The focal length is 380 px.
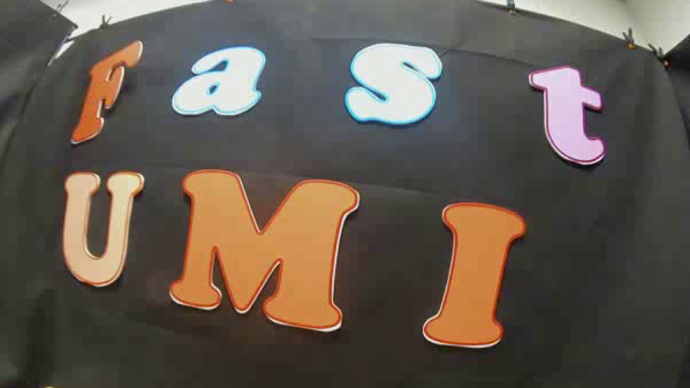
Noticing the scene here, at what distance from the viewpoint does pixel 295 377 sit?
2.035 ft

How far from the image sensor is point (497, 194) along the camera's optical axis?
681 millimetres

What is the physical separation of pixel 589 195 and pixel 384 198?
1.490 feet

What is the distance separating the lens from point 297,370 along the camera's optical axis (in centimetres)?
62.2

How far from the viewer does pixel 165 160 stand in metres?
0.713

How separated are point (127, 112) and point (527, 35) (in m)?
0.975

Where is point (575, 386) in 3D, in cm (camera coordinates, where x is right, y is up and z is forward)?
(51.3, -44.4, 58.1)

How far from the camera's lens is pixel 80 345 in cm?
64.4

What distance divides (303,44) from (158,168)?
435 mm

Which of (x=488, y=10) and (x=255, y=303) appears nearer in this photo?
(x=255, y=303)

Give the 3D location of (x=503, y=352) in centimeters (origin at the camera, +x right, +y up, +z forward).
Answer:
(32.0, -34.3, 61.4)

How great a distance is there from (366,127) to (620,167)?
1.953 ft

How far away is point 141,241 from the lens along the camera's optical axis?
0.680m

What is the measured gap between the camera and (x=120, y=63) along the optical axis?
2.517ft

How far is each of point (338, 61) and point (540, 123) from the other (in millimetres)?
456

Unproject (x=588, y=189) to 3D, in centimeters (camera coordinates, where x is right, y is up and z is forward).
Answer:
(52.3, 4.1, 67.9)

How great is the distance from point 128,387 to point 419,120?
923 mm

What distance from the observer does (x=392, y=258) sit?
0.658m

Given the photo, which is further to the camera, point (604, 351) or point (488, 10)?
point (488, 10)

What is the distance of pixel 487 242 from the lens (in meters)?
0.659

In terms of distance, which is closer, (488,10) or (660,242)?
(660,242)
